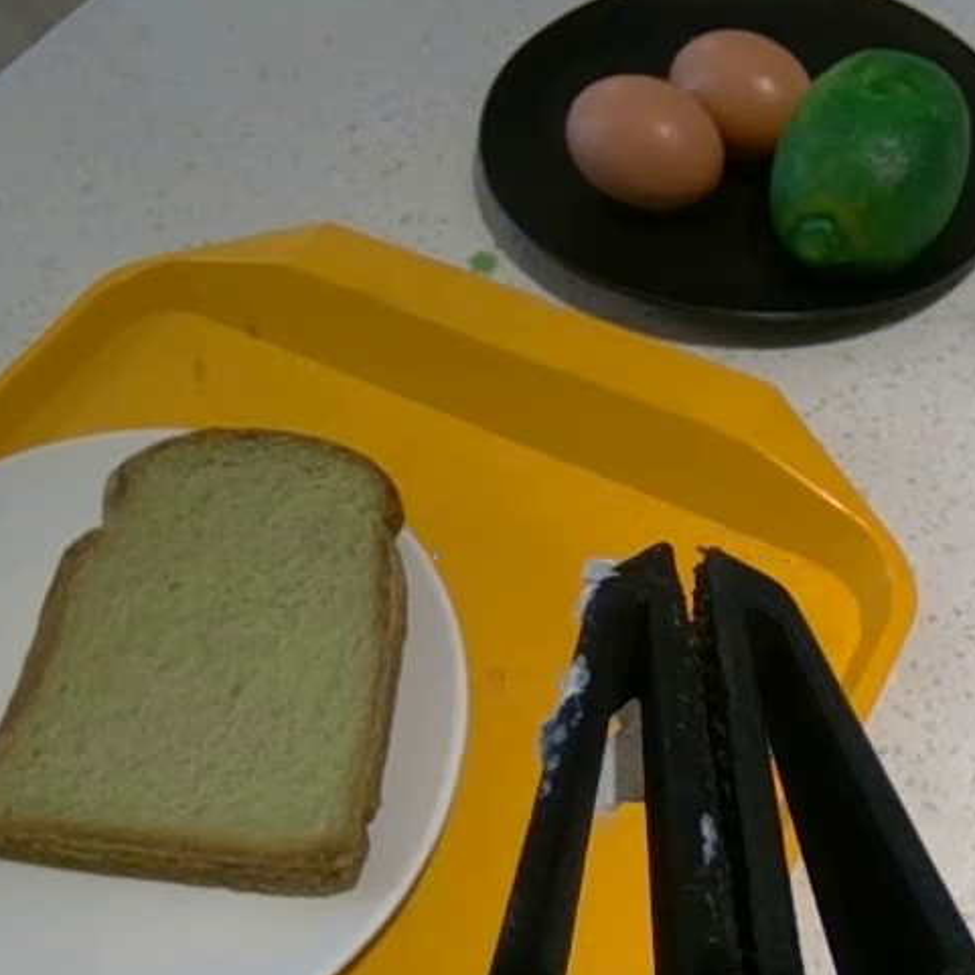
Q: Hey, how wide's the bread? Reply in plain English.
A: 103 millimetres wide.
